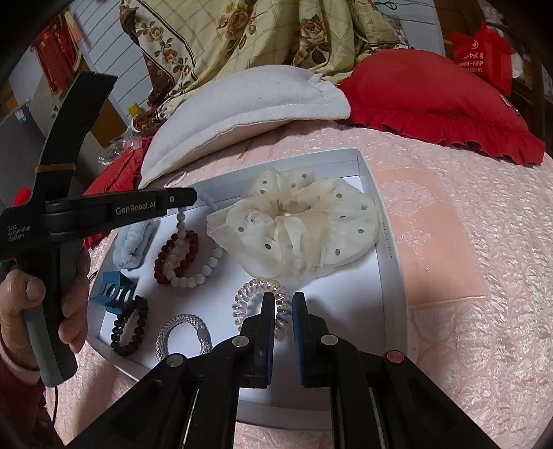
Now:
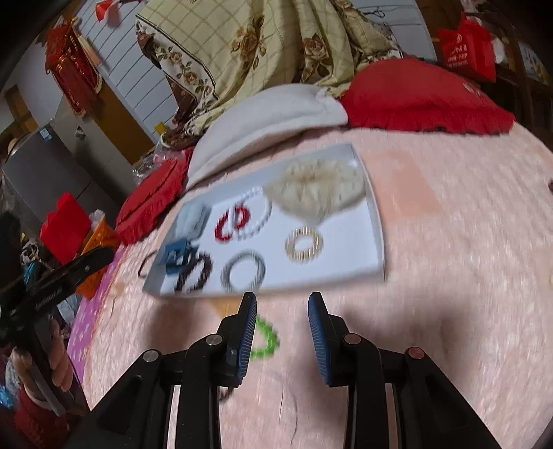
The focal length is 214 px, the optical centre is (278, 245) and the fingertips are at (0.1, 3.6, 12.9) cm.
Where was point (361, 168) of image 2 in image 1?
[372, 190]
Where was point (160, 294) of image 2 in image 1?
[99, 339]
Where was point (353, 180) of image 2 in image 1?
[361, 218]
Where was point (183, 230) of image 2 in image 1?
[120, 256]
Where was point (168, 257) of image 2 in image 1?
[105, 289]
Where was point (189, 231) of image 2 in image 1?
[127, 260]
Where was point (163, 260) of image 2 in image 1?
[101, 292]
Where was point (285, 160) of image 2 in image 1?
[257, 164]
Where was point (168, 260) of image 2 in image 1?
[104, 294]
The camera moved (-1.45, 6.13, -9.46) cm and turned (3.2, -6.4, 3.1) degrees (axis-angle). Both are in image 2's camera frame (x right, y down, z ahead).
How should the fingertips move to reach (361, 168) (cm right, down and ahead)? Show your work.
Same point in image 1: (372, 190)
Lens distortion: large, but it has little effect on this depth
Corrected for the turn = (372, 190) rotated by (-3.2, 6.4, -3.1) degrees = (398, 194)
Disparity in x = 398 - 361 = 37 px
Pixels from centre = 398 - 278 = 120 px
Depth = (focal length × move right - pixels from centre × move ahead) / disparity = (214 × (-1.45) - 120 × (-9.46)) / 37 = (-310.3 - (-1135.2)) / 37 = 824.9 / 37 = 22.3 cm
Right of the camera ≈ 9.7 cm
Down from the camera ≈ -8.9 cm
From the fingertips = (right, down, depth) - fingertips = (9.7, -8.9, 22.3) - (0.1, 3.6, 12.9) = (9.6, -12.5, 9.4) cm
If I closed now, would that point be between the fingertips? no
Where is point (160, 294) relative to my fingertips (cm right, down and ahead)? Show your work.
Same point in image 1: (99, 339)
Lens distortion: too large to triangulate
Depth ≈ 26.7 cm
Right of the camera ≈ -16.9 cm
Down from the camera ≈ 7.1 cm
From the fingertips = (right, down, depth) - fingertips = (-16.9, 7.1, 26.7) - (0.1, 3.6, 12.9) = (-17.0, 3.5, 13.8) cm
If I closed now, would that point be between the fingertips? no
